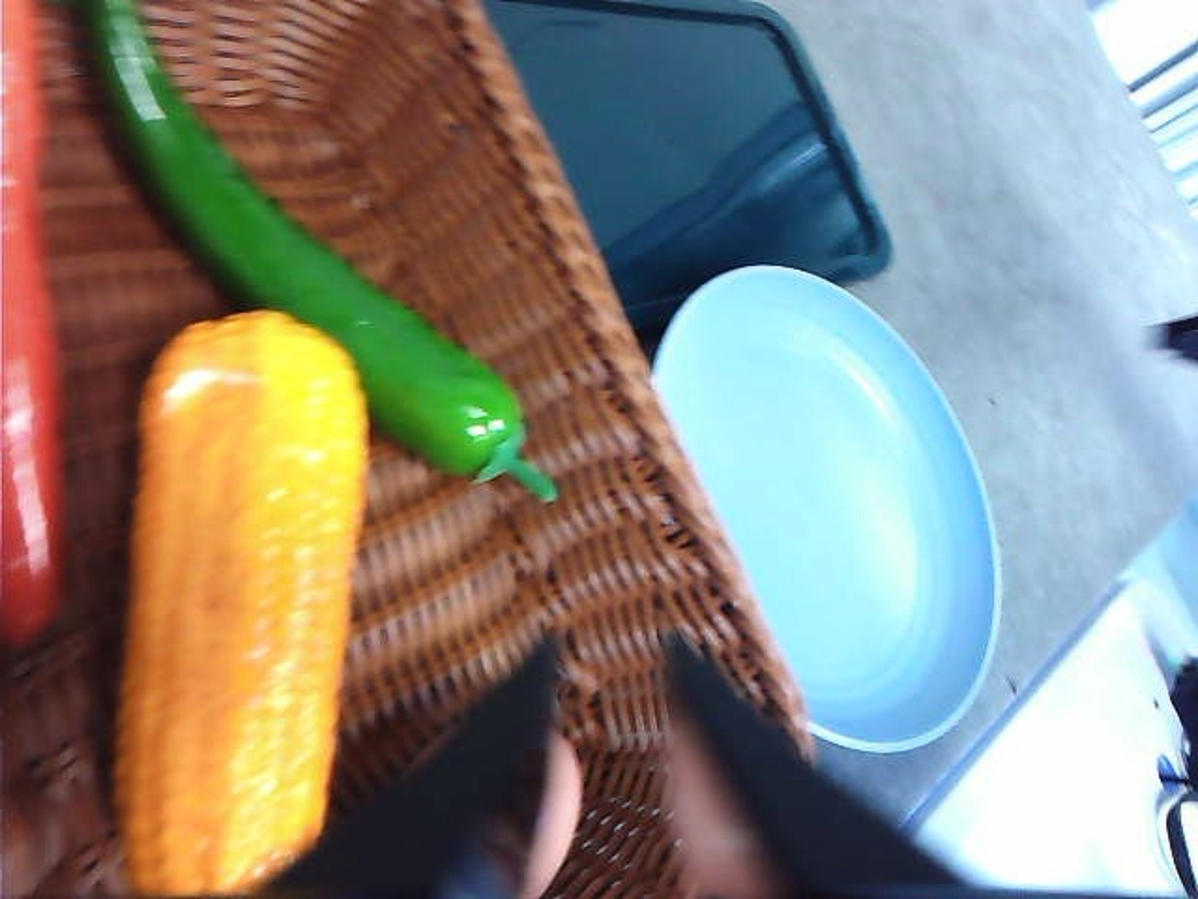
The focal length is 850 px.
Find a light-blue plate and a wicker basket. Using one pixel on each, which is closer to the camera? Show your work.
Light-blue plate: pixel (826, 444), depth ≈ 38.7 cm
Wicker basket: pixel (380, 117), depth ≈ 27.2 cm
Comparison: 27.2 < 38.7
Answer: wicker basket
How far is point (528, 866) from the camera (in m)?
0.094
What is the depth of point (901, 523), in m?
0.402
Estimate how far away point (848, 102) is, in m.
0.512
